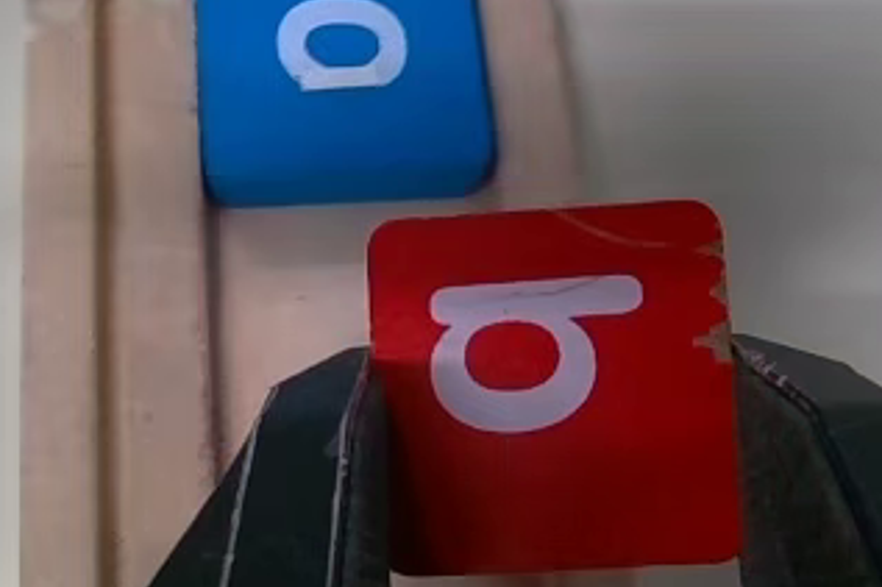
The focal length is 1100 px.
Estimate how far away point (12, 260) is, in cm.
13.5
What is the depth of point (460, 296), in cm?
9.8
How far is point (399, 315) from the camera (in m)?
0.098
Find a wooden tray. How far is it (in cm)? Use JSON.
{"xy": [171, 307], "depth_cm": 13.2}
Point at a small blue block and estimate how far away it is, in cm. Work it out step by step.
Position in the image: (343, 87)
Endpoints: (200, 69), (483, 58)
Size in the image = sqrt((483 - 200)^2 + (69 - 58)^2) = 283 px
Real size: about 3.5 cm
Depth = focal length * real size / size in the image = 1100 * 3.5 / 283 = 13.6 cm
